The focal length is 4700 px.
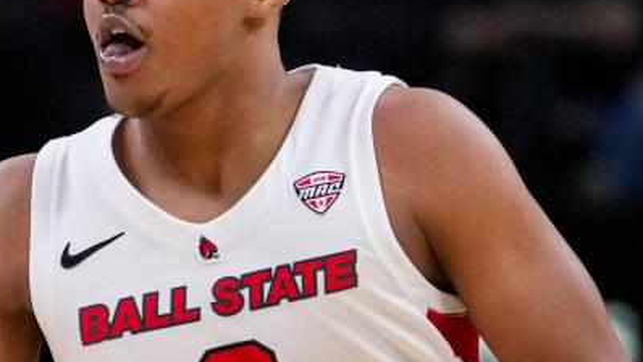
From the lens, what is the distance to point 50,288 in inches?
351

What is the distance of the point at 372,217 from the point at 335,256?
0.10 metres

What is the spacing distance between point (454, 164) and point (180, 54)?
0.58m

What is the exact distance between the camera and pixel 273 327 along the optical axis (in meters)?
8.54

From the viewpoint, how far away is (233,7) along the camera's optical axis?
886 centimetres

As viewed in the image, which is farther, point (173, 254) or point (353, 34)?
point (353, 34)

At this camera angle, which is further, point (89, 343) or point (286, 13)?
point (286, 13)

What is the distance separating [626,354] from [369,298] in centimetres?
48

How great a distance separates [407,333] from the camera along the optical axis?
856 centimetres

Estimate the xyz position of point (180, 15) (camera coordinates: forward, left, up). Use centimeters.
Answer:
(868, 26, 31)

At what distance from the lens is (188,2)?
28.6ft

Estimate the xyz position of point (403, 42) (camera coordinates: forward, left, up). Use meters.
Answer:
(23.19, -0.40, 0.68)

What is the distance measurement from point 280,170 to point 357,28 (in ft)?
48.9

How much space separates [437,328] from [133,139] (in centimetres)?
94

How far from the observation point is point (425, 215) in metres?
8.55

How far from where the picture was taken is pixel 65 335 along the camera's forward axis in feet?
29.0

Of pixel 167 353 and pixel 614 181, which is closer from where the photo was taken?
pixel 167 353

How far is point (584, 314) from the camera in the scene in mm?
8343

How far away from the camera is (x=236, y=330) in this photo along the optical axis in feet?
28.1

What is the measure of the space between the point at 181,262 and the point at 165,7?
480 mm

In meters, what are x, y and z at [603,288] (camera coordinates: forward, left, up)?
(19.99, -1.20, -0.46)
